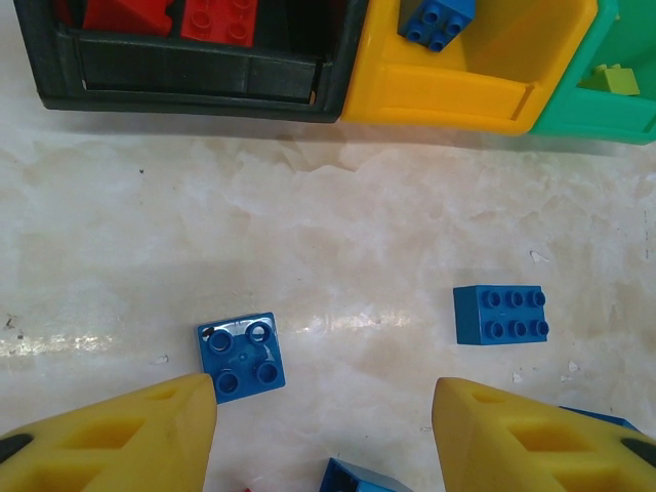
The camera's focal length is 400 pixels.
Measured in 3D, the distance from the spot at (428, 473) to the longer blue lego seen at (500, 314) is 9.1 cm.
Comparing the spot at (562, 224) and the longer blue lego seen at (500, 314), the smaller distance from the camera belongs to the longer blue lego seen at (500, 314).
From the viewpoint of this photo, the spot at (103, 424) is 7.1 cm away.
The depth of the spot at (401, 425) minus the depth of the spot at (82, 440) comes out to 13.7 cm.
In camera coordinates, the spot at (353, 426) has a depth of 19.6 cm.
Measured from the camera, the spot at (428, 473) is 20.6 cm away.
